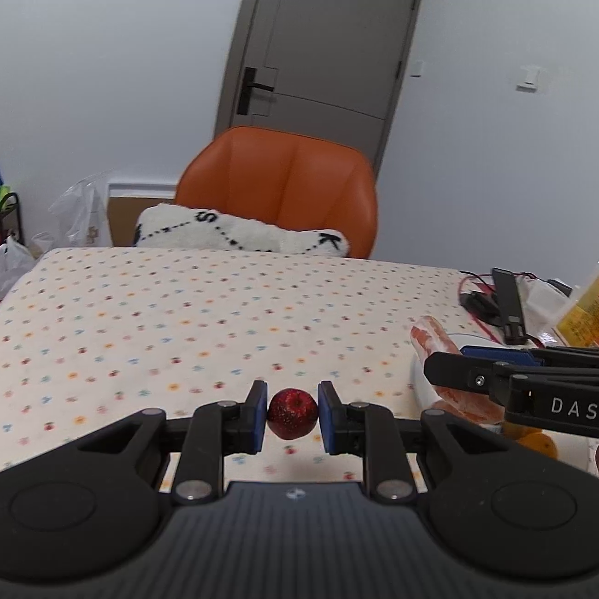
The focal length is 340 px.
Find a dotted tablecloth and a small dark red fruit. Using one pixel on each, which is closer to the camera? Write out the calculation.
Dotted tablecloth: pixel (160, 323), depth ~ 31.5 cm
Small dark red fruit: pixel (292, 414), depth ~ 12.8 cm
Comparison: 12.8 < 31.5
Closer to the camera: small dark red fruit
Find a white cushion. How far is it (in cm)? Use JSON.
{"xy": [243, 233], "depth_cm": 71.2}
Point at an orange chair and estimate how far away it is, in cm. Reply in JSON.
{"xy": [280, 184], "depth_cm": 79.1}
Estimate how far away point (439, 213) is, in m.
1.30
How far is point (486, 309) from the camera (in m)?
0.47
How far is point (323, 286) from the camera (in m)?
0.45
